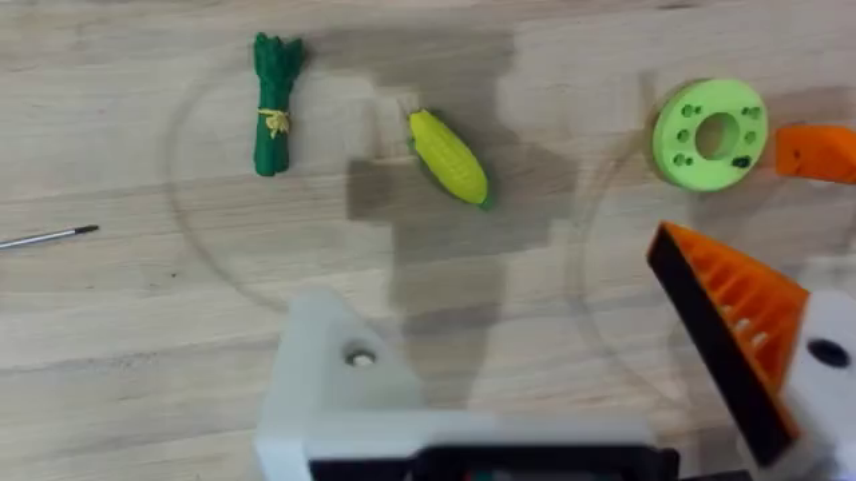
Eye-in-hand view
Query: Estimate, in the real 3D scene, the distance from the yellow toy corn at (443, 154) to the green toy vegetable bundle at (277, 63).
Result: approx. 13.9 cm
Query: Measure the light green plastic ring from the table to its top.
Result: approx. 2.9 cm
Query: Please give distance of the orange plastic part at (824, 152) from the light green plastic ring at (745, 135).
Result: approx. 5.5 cm
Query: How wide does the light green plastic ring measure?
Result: approx. 9.2 cm
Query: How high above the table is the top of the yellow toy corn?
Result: approx. 3.7 cm
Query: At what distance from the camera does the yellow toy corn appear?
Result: approx. 36.8 cm
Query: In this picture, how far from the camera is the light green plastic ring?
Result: approx. 40.3 cm
